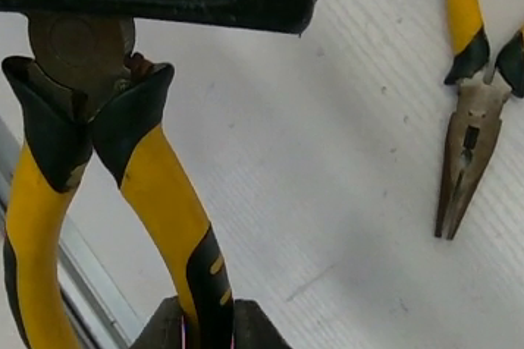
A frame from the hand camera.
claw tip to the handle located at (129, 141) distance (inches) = 2
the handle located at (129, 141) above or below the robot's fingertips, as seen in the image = above
